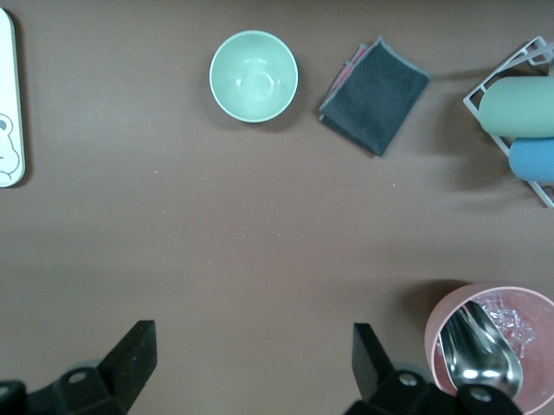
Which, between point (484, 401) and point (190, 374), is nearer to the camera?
point (484, 401)

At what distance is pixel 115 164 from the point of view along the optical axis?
1.713 ft

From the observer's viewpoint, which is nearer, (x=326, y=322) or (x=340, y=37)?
(x=340, y=37)

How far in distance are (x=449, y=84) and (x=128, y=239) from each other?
55.8 cm

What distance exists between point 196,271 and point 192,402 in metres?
0.234

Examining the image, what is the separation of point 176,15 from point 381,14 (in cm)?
30.6

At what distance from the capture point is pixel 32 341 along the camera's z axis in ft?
1.833

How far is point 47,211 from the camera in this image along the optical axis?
53.1 cm

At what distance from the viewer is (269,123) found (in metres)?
0.514

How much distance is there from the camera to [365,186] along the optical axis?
1.727 feet

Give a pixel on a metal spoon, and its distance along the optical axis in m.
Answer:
(480,353), 0.486 m

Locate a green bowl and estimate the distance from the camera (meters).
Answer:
(254,76), 0.494 meters

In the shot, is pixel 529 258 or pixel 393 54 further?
pixel 529 258

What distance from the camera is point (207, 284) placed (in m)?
0.546

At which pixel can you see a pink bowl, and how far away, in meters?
(526, 304), 0.501 meters

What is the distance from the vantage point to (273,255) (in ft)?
1.772

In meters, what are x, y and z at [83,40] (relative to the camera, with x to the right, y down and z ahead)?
(-0.295, -0.254, 0.500)

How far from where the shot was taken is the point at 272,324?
1.820 ft

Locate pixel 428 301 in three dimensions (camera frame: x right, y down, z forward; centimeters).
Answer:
(24.7, 15.3, 54.9)

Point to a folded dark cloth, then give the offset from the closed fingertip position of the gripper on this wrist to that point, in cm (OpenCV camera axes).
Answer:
(375, 84), offset (15.3, -24.4, 32.9)

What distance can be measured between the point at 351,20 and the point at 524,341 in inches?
22.12
